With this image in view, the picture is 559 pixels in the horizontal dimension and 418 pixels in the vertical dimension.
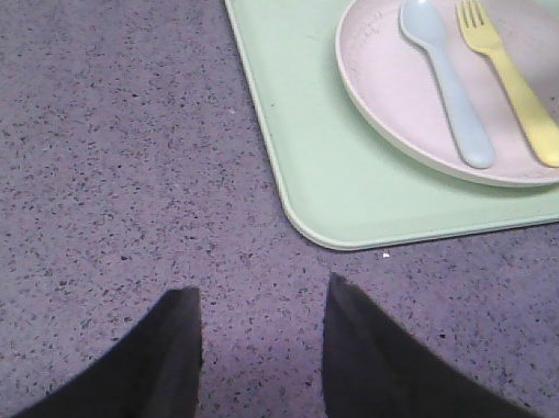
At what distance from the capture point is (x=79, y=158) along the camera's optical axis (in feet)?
1.027

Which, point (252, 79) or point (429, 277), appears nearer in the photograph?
point (429, 277)

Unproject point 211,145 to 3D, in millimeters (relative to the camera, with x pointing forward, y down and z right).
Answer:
(333, -40, -42)

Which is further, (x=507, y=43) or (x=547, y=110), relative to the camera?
(x=507, y=43)

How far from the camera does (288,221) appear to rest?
0.312 m

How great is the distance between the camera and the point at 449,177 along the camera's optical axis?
34.7 cm

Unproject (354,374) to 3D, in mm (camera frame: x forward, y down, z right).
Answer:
(95, 29, 13)

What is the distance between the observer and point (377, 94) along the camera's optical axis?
1.221ft

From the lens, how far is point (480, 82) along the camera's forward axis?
15.55 inches

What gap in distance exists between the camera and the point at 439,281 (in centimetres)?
30.6

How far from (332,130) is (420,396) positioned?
0.957 ft

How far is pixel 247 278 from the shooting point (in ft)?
0.947

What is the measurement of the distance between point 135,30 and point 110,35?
0.018 m

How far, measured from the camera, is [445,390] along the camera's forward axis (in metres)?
0.076

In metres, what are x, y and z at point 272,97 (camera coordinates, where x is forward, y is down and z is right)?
(0.362, -0.076, -0.004)

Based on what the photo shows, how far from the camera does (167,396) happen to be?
87 millimetres

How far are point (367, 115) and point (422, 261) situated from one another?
0.094m

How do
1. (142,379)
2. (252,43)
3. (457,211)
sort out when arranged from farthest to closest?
(252,43) > (457,211) > (142,379)

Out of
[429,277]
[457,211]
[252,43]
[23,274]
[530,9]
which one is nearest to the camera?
[23,274]

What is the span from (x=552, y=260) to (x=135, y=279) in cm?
24.0

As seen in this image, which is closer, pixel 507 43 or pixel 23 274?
pixel 23 274

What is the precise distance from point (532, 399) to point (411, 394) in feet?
0.788

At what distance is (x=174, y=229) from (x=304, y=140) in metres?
0.105
